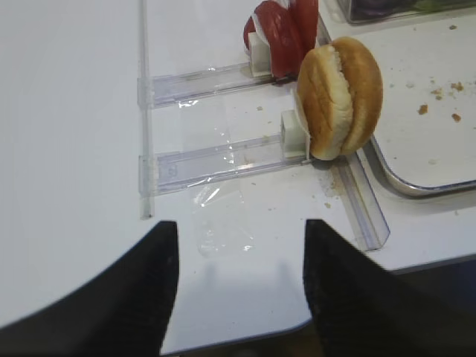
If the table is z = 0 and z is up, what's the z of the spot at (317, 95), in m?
0.064
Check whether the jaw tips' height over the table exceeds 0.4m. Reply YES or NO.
NO
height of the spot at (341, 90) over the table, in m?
0.084
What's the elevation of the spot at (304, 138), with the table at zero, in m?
0.033
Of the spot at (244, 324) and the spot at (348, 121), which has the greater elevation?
spot at (348, 121)
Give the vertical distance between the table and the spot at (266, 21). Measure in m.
0.060
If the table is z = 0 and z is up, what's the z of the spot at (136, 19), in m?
0.000
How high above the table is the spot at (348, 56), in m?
0.091
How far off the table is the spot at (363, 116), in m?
0.074
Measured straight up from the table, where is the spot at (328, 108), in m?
0.071
